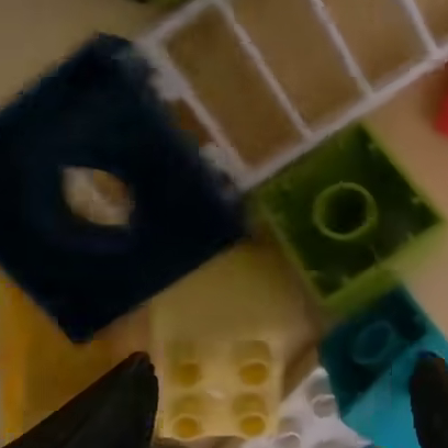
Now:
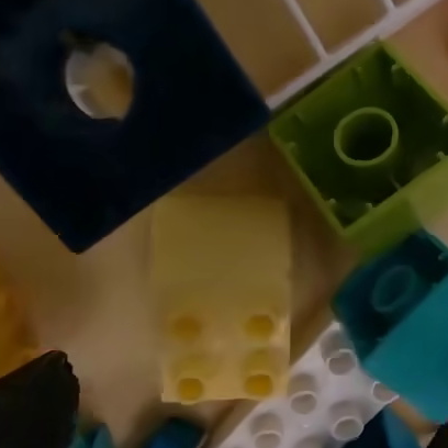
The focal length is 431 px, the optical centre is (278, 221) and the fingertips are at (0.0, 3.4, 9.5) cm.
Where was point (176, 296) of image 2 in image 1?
[176, 344]
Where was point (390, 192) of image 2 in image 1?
[367, 262]
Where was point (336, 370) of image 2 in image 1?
[320, 413]
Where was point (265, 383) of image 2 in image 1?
[258, 424]
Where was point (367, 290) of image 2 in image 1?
[348, 343]
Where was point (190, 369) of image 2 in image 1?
[188, 409]
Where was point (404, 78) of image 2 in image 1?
[380, 157]
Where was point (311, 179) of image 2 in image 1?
[295, 248]
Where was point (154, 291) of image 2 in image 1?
[155, 339]
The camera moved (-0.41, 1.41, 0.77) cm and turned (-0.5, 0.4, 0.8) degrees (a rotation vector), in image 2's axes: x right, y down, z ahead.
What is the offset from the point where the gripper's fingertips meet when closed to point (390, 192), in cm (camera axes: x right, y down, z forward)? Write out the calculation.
Same point in image 1: (367, 262)
Lens distortion: small
With the camera's turn undone = (367, 262) rotated by (0.5, -0.4, -0.8) degrees = (364, 257)
Parallax in y = 257 - 192 = 65 px
Pixels from centre = 257 - 221 = 36 px
Depth = (focal length · move down - pixels from centre · move ahead) / parallax = (431 · 1.41 - 36 · 0.77) / 65 = (607.71 - 27.72) / 65 = 579.99 / 65 = 8.9 cm
Right of the camera = (x - centre x) · depth / focal length = (390 - 278) · 8.9 / 431 = 2.3 cm
Down from the camera = (y - centre y) · depth / focal length = (192 - 221) · 8.9 / 431 = -0.6 cm
Offset = (right, down, depth) - fingertips = (2.3, -0.6, 8.9) - (0.0, 3.4, 9.5) = (2.3, -4.0, -0.6) cm
Is that point where the fingertips would close? no
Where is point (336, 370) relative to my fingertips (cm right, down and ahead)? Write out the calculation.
Same point in image 1: (320, 413)
Lens distortion: small
With the camera's turn undone = (320, 413) rotated by (0.5, -0.4, -0.8) degrees = (319, 408)
Parallax in y = 408 - 370 = 38 px
Pixels from centre = 408 - 221 = 187 px
Depth = (focal length · move down - pixels from centre · move ahead) / parallax = (431 · 1.41 - 187 · 0.77) / 38 = (607.71 - 143.99) / 38 = 463.72 / 38 = 12.2 cm
Right of the camera = (x - centre x) · depth / focal length = (336 - 278) · 12.2 / 431 = 1.6 cm
Down from the camera = (y - centre y) · depth / focal length = (370 - 221) · 12.2 / 431 = 4.2 cm
Offset = (right, down, depth) - fingertips = (1.6, 4.2, 12.2) - (0.0, 3.4, 9.5) = (1.6, 0.8, 2.7) cm
Is that point where the fingertips would close? no
